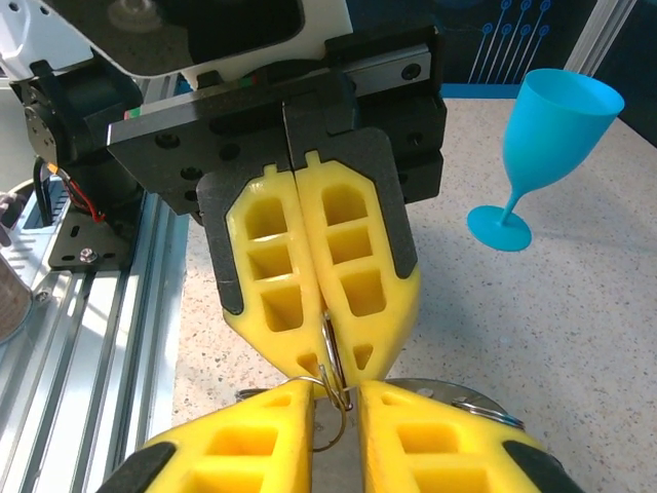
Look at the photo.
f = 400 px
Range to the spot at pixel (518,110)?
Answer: 35.5 cm.
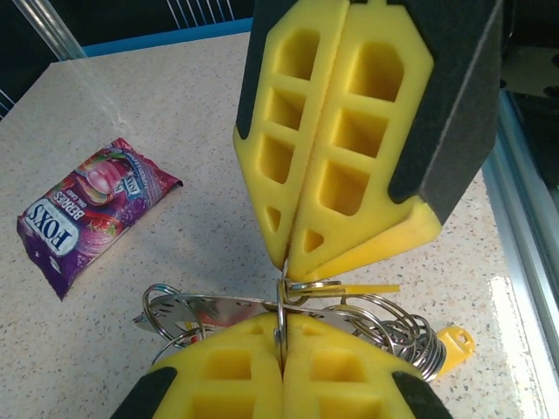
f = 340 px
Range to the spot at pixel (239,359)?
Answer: 7.2 cm.
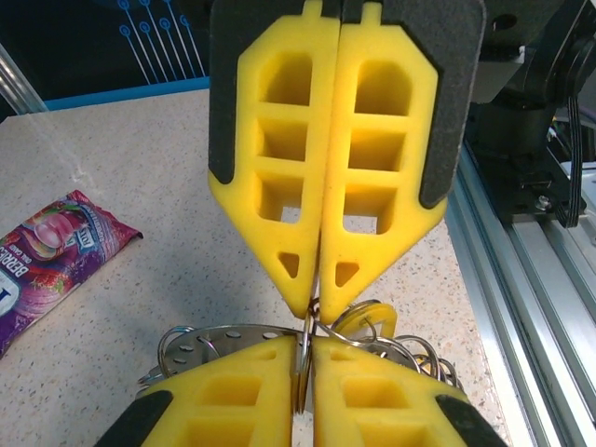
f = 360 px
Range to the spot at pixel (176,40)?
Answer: 62.0 cm.
